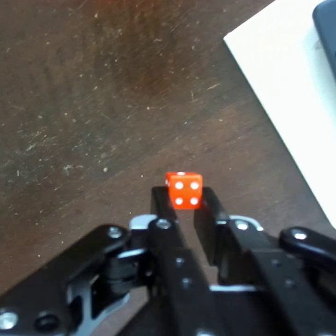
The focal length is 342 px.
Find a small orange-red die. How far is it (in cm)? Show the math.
Position in the image: (184, 191)
Edge pixels: (184, 172), (184, 210)
Size in the image = 210 − 172 = 38 px
Real size ≈ 1.8 cm
Distance = focal length × real size ÷ size in the image = 342 × 1.8 ÷ 38 = 16.2 cm
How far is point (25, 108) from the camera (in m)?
0.25
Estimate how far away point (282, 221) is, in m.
0.29
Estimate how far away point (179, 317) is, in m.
0.07
